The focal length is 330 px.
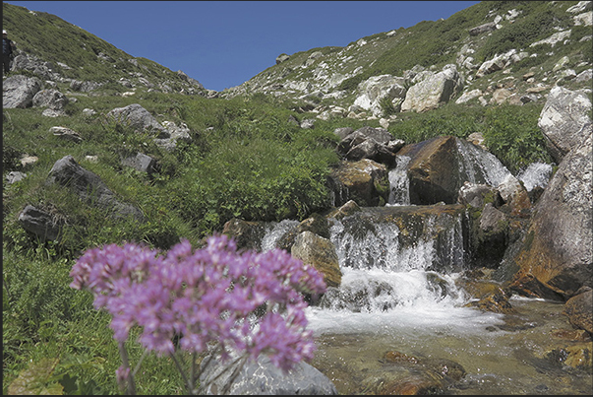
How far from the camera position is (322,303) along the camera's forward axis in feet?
25.5

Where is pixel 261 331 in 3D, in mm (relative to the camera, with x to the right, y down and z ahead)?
(-180, 676, 1659)

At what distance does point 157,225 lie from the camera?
749cm

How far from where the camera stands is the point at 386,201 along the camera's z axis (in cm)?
1322

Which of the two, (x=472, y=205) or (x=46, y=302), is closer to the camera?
(x=46, y=302)

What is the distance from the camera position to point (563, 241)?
7.16m

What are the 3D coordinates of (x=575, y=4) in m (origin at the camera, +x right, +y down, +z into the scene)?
(28.36, -19.67, 33.09)

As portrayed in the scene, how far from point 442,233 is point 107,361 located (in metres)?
8.94

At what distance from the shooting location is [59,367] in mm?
3271

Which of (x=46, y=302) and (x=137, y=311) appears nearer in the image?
(x=137, y=311)

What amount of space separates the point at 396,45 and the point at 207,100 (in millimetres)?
46462

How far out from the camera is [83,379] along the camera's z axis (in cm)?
324

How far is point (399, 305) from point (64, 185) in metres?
7.79

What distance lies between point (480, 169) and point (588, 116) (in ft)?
12.5

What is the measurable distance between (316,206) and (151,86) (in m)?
38.6

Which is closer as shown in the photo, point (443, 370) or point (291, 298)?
point (291, 298)

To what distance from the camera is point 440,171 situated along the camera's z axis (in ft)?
42.7

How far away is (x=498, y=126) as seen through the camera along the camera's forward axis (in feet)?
50.5

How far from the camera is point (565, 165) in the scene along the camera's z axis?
789cm

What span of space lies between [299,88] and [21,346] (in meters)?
56.8

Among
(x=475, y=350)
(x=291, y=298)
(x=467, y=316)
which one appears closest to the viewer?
(x=291, y=298)

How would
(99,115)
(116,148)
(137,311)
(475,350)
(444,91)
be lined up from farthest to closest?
1. (444,91)
2. (99,115)
3. (116,148)
4. (475,350)
5. (137,311)

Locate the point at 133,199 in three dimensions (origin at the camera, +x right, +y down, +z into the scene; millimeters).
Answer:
(-3880, 23, 7746)
